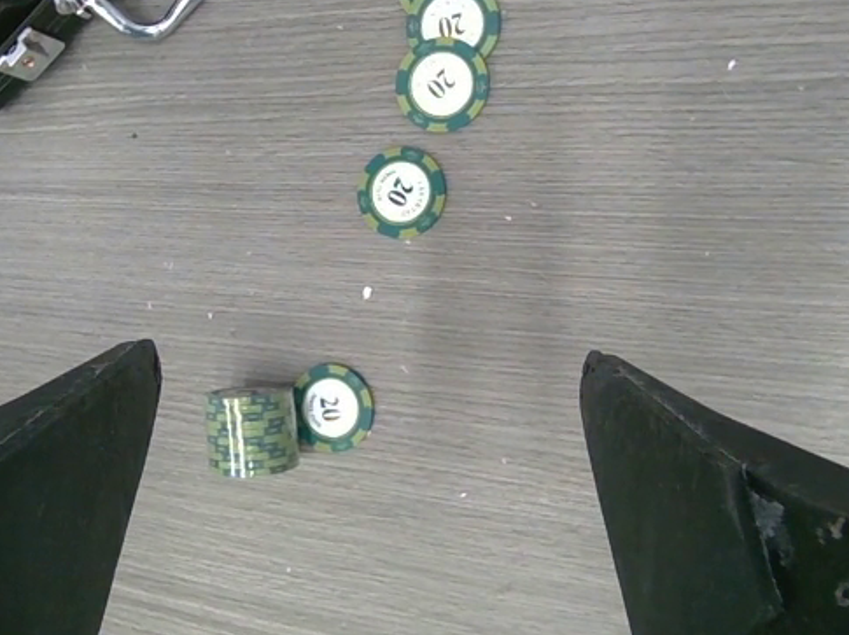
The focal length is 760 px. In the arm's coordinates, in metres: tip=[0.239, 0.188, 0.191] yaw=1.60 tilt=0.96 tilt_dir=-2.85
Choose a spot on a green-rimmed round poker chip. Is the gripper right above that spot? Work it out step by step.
Green-rimmed round poker chip: at (459, 14)
Going straight down, the gripper lands at: (520, 339)
Error right in the picture ≈ -0.024 m
Error up in the picture ≈ 0.137 m
Picture right, in the arm's axes = (cos(yaw), sin(yaw)) = (cos(1.60), sin(1.60)) = (-0.029, 1.000)
Picture up, in the arm's axes = (-sin(yaw), cos(yaw)) = (-1.000, -0.029)
Move = error right × picture right + error up × picture up = -0.024 × (-0.029, 1.000) + 0.137 × (-1.000, -0.029) = (-0.136, -0.028) m
Goal = tip + move = (0.239, 0.188) + (-0.136, -0.028) = (0.103, 0.160) m
Length of the move = √((-0.136)² + (-0.028)²) = 0.139 m
Lined up (within 0.02 m)? 0.139 ≥ 0.02, so no
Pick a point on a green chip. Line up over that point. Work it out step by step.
Green chip: at (443, 67)
Going straight down, the gripper lands at: (520, 339)
Error right in the picture ≈ -0.031 m
Error up in the picture ≈ 0.115 m
Picture right, in the arm's axes = (cos(yaw), sin(yaw)) = (cos(1.60), sin(1.60)) = (-0.029, 1.000)
Picture up, in the arm's axes = (-sin(yaw), cos(yaw)) = (-1.000, -0.029)
Move = error right × picture right + error up × picture up = -0.031 × (-0.029, 1.000) + 0.115 × (-1.000, -0.029) = (-0.114, -0.034) m
Goal = tip + move = (0.239, 0.188) + (-0.114, -0.034) = (0.125, 0.154) m
Length of the move = √((-0.114)² + (-0.034)²) = 0.119 m
Lined up to begin with (within 0.02 m)? 0.119 ≥ 0.02, so no
